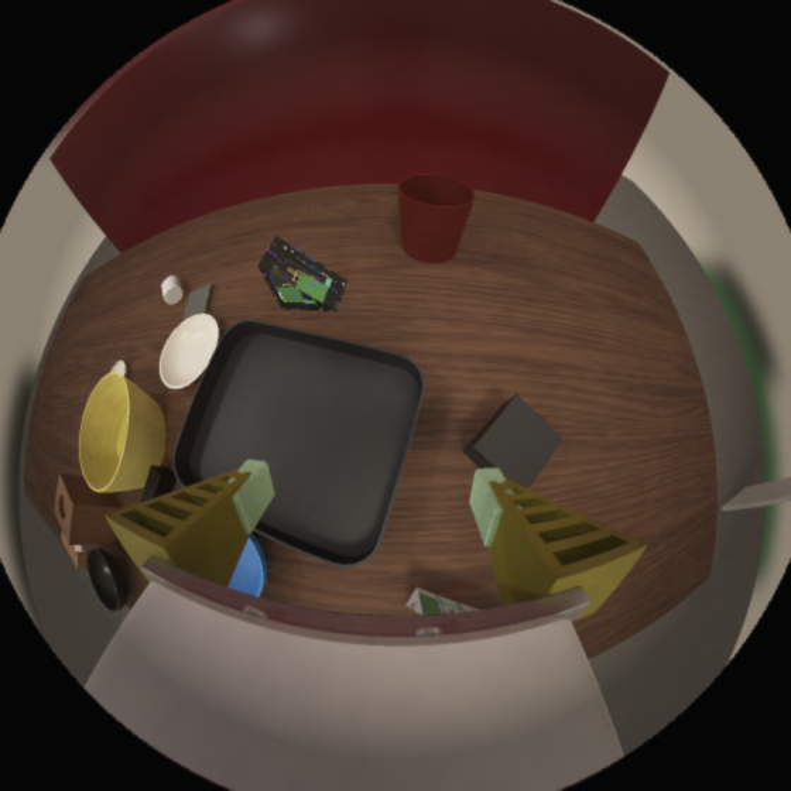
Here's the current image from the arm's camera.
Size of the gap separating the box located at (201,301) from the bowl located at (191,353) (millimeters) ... 12
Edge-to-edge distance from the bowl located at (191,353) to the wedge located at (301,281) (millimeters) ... 69
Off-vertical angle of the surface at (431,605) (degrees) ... 0
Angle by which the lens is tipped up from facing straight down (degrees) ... 19
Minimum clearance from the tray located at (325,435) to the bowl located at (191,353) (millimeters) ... 4
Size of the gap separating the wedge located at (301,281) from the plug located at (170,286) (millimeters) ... 175
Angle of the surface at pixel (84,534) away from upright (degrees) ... 0
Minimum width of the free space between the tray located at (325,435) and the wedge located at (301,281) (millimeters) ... 31
